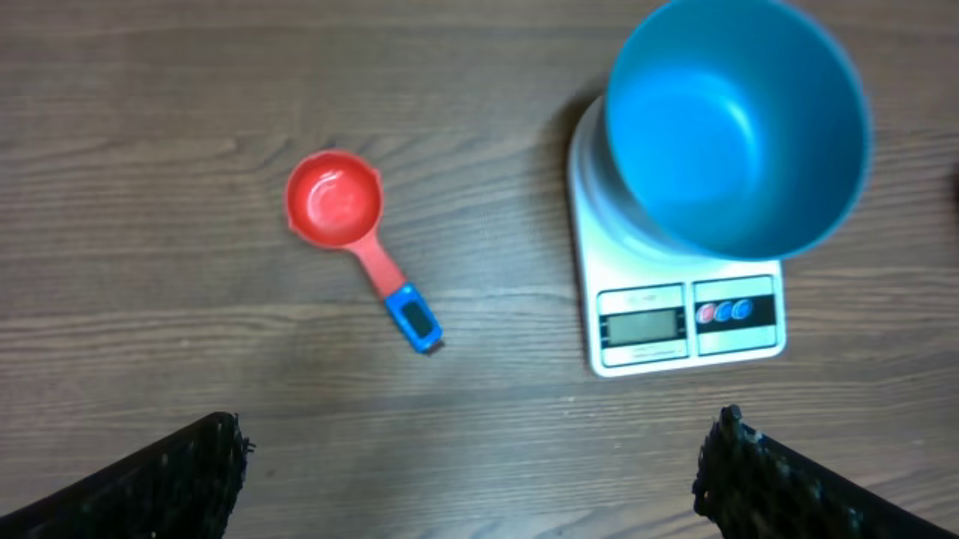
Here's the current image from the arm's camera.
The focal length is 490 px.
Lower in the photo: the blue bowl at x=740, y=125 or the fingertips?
The fingertips are lower in the photo.
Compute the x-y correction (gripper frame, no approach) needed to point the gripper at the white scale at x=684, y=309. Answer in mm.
To center the white scale at x=684, y=309 on the tool axis, the gripper moves 149 millimetres to the right and 109 millimetres down.
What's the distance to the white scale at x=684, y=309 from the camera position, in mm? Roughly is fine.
Estimated at 355 millimetres.
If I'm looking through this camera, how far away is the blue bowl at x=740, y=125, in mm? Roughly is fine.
Roughly 353 millimetres from the viewpoint.
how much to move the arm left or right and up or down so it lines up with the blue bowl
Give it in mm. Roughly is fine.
Go 190 millimetres to the right and 13 millimetres up.
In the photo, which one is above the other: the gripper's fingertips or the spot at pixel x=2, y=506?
In the photo, the gripper's fingertips are above the spot at pixel x=2, y=506.
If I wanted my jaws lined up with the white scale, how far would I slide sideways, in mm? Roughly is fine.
Best guess: 149 millimetres to the right.
